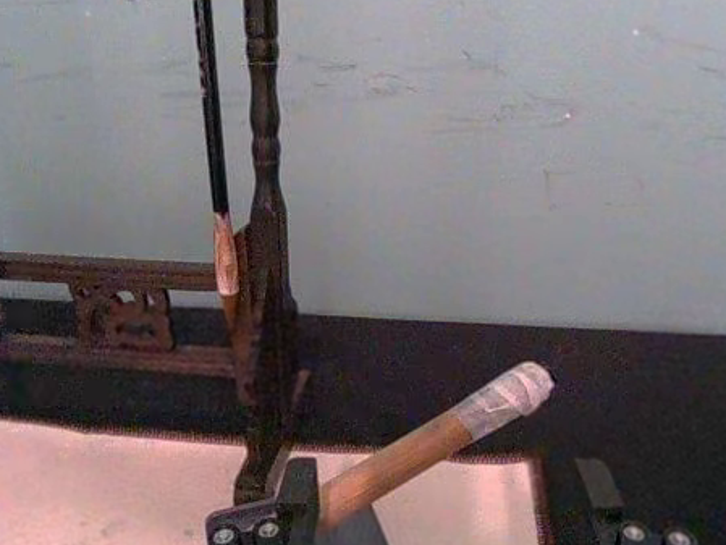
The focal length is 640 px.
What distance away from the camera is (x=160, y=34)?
0.42 metres

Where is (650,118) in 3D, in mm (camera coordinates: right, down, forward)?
(186, -100, 397)

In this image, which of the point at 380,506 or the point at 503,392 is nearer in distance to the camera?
the point at 503,392

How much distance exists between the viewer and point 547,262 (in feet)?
1.47

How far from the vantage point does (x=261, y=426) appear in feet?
0.97

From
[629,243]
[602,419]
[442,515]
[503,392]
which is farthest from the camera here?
[629,243]

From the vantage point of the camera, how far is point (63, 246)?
1.648 feet

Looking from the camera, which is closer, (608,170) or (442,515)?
(442,515)

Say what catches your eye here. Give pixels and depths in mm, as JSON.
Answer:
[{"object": "handle", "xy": [421, 447], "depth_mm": 208}]

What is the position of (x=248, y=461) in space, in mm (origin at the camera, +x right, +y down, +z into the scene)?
(-52, 87, 297)

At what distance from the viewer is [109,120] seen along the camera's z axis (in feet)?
1.50

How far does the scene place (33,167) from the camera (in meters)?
0.48

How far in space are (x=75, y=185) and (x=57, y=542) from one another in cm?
27.1

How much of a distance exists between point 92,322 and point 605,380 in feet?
0.97

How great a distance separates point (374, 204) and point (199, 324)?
15.5cm

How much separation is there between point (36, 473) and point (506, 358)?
279 millimetres

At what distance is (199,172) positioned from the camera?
46.1 cm

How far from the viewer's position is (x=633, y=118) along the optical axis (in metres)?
0.40
